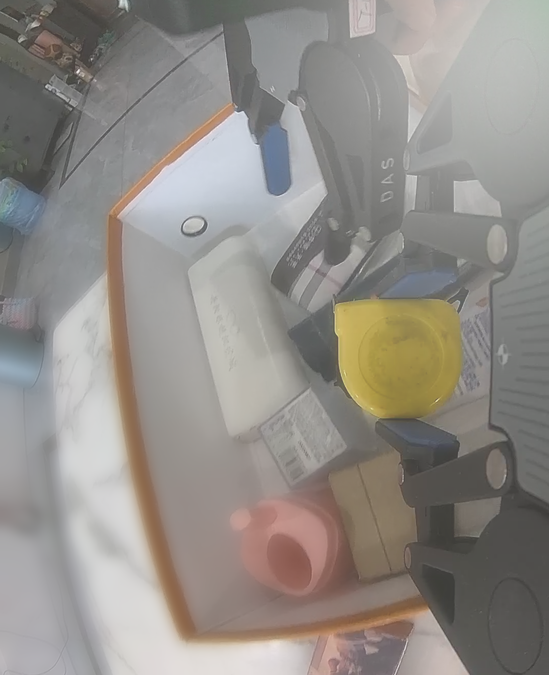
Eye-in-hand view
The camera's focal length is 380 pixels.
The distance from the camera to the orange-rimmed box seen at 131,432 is 194 mm.
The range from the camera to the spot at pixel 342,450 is 196 mm.
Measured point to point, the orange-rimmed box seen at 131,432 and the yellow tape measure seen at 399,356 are 143 mm apart.
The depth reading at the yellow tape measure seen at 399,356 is 141 mm.
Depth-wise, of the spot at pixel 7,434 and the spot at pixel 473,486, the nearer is the spot at pixel 473,486.
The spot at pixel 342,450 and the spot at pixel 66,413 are 414 mm apart.
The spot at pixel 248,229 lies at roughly 342 mm from the camera.
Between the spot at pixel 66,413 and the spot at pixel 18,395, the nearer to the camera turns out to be the spot at pixel 66,413.
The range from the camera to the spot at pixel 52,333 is 1449 mm.
